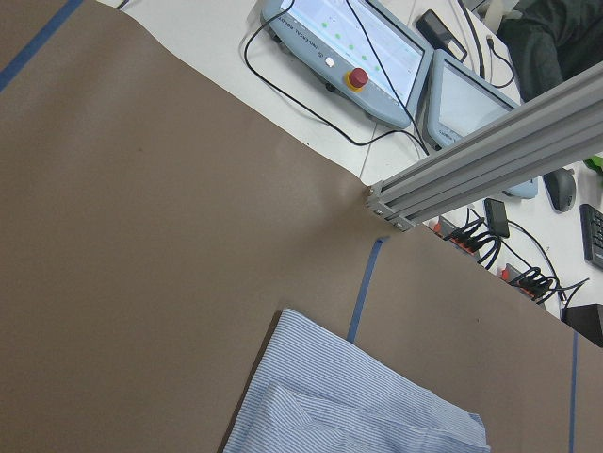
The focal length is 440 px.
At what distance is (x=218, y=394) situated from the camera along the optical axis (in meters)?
0.38

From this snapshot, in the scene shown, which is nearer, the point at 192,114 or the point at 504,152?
the point at 504,152

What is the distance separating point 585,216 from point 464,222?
17.78 inches

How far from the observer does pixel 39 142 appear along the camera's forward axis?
14.31 inches

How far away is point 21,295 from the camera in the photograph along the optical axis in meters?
0.33

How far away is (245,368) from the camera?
0.40 metres

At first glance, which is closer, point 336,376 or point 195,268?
point 195,268

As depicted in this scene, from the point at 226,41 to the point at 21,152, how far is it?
1.184 ft

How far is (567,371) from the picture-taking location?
2.140ft

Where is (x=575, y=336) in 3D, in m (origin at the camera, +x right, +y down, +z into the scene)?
(0.431, 0.169, 0.688)

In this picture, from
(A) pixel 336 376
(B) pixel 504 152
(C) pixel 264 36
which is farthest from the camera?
(C) pixel 264 36

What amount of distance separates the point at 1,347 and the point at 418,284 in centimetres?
42.9

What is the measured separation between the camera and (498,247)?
660 mm

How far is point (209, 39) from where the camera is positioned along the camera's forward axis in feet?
2.01

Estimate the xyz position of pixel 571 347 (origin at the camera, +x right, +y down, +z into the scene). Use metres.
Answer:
(0.416, 0.183, 0.675)

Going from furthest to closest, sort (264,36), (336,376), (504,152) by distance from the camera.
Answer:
1. (264,36)
2. (336,376)
3. (504,152)

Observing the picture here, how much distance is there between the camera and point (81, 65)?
0.40 meters

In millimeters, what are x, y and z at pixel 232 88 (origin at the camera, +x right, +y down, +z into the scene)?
(-97, -195, 609)

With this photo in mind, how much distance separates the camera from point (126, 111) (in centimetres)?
41.0

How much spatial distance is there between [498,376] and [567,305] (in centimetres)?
43.3

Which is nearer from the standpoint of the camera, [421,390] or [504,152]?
[504,152]

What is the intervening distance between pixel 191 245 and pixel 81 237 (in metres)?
0.09

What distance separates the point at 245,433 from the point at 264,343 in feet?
0.26
